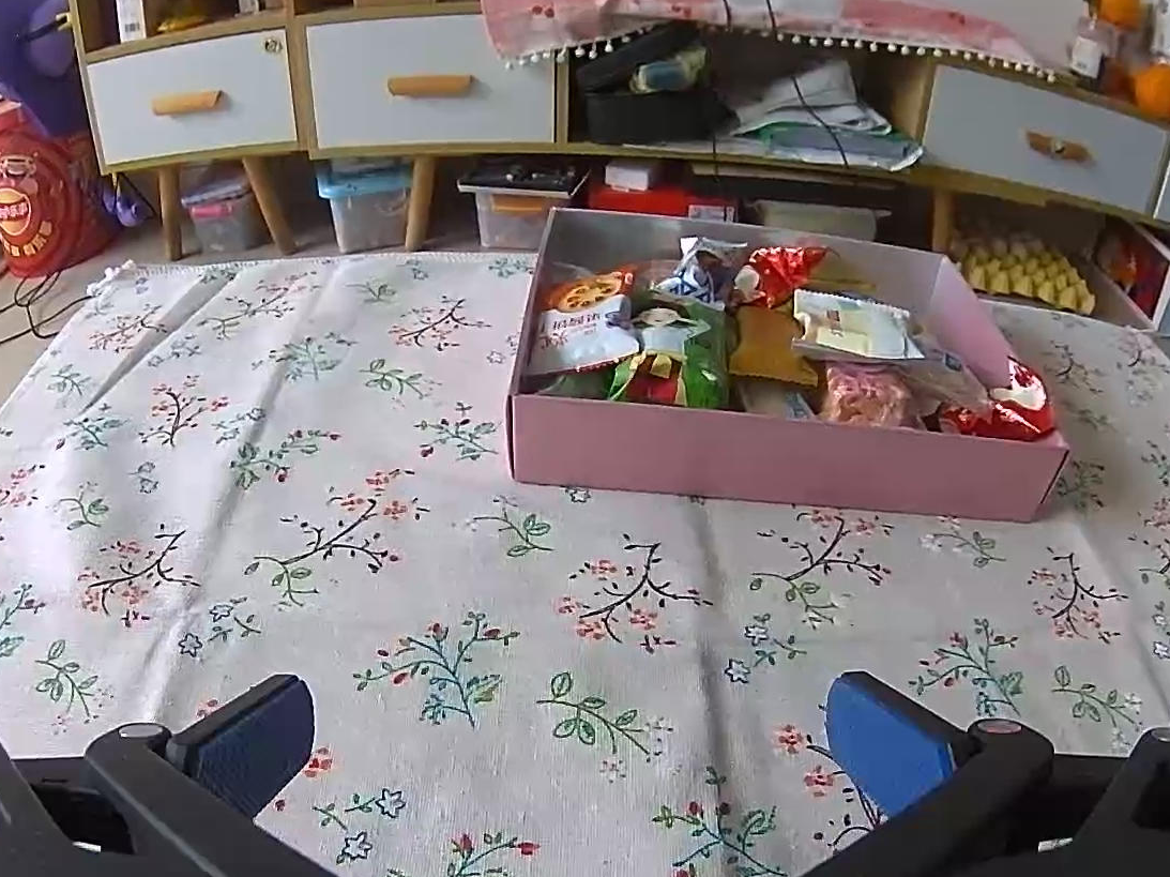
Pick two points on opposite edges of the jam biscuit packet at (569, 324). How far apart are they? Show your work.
Real size ≈ 4.4 cm
Opposite edges: (535, 329), (629, 316)
Apparent size = √((629 - 535)² + (329 - 316)²) = 95 px
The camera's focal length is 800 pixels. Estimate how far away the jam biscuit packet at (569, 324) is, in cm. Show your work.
Distance = focal length × real size / apparent size = 800 × 4.4 / 95 = 37.1 cm
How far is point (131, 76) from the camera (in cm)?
97.7
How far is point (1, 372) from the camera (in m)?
1.015
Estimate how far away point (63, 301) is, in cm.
114.7
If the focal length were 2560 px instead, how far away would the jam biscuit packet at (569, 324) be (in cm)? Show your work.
Distance = focal length × real size / apparent size = 2560 × 4.4 / 95 = 118.6 cm
